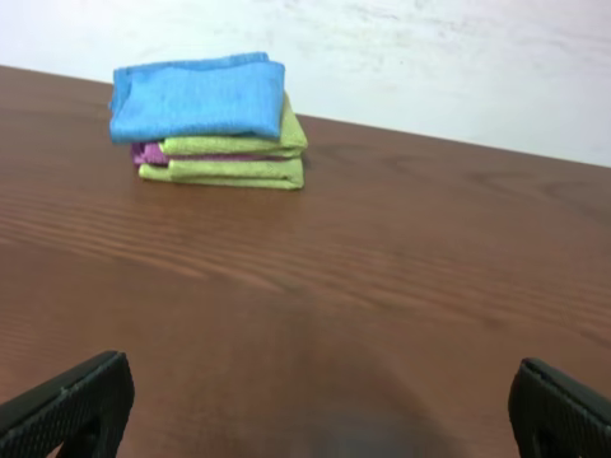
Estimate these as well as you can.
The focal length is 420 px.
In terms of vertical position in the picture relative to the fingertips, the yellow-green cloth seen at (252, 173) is further up.
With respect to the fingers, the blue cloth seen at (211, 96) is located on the left.
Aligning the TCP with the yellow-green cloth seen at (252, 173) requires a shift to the left.
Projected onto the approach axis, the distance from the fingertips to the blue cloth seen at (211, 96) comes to 14 inches.
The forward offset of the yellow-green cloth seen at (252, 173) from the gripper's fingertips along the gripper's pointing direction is 13 inches.
